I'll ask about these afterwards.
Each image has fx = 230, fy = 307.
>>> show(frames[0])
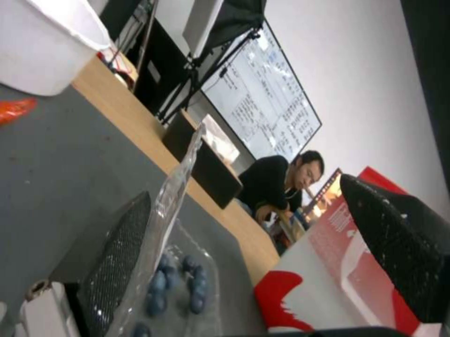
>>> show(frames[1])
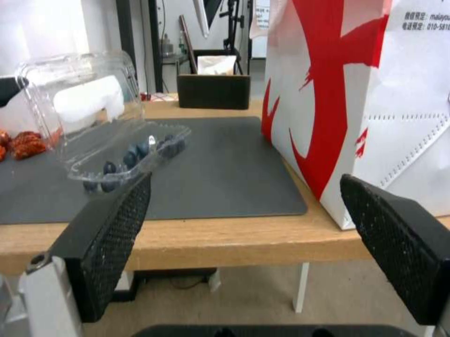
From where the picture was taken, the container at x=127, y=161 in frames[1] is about 38 cm away.
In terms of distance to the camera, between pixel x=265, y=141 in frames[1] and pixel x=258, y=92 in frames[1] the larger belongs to pixel x=258, y=92 in frames[1].
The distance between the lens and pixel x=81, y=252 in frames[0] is 8 cm.
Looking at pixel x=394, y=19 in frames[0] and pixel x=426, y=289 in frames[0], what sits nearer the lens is pixel x=426, y=289 in frames[0].
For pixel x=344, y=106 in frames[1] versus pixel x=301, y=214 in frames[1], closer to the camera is pixel x=344, y=106 in frames[1].
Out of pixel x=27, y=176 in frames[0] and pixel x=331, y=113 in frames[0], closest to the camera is pixel x=27, y=176 in frames[0].
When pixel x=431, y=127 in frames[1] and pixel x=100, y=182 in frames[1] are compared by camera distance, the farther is pixel x=100, y=182 in frames[1].
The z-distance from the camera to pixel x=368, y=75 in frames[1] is 18 cm.
